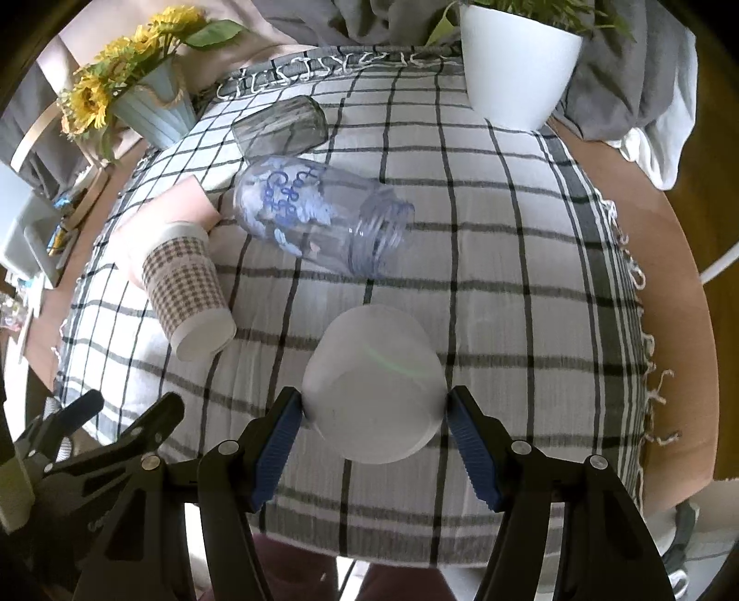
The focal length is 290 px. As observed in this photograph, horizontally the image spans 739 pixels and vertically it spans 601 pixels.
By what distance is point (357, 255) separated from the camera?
0.530ft

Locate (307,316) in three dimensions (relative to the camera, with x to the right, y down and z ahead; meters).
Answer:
(-0.046, -0.001, 0.197)

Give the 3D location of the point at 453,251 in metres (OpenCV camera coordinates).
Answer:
(0.059, -0.049, 0.202)

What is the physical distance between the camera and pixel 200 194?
0.653 ft

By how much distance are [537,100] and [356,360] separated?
334mm

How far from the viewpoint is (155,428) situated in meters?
0.103

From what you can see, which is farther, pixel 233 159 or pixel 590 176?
pixel 233 159

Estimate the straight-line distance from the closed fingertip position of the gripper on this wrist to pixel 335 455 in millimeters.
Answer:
65

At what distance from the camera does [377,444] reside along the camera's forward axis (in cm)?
9.6

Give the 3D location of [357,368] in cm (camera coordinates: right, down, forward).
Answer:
(-0.6, 1.8, 9.7)

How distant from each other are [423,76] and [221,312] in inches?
16.90

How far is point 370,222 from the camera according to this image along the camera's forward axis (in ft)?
0.500

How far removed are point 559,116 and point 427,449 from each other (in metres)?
0.447

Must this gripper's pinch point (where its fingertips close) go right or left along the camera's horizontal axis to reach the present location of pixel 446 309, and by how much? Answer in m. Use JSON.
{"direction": "right", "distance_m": 0.048}

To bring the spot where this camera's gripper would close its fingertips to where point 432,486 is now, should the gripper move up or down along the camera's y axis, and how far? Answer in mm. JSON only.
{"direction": "down", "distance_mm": 66}

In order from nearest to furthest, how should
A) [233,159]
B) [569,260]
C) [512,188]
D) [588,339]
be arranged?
1. [588,339]
2. [569,260]
3. [512,188]
4. [233,159]

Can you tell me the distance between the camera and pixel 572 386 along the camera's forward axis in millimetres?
158

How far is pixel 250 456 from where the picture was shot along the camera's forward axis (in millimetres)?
66

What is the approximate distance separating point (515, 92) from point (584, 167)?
118 mm

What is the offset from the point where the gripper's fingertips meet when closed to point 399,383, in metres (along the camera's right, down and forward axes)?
(0.008, -0.014, -0.033)

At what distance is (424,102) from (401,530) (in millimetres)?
434

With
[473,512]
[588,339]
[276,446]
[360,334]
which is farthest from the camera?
[588,339]

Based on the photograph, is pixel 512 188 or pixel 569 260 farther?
pixel 512 188

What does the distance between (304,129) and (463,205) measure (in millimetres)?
177

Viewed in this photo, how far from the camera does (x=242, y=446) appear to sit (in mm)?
70

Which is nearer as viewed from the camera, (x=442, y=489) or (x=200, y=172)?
(x=442, y=489)

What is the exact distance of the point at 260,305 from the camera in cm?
20.5
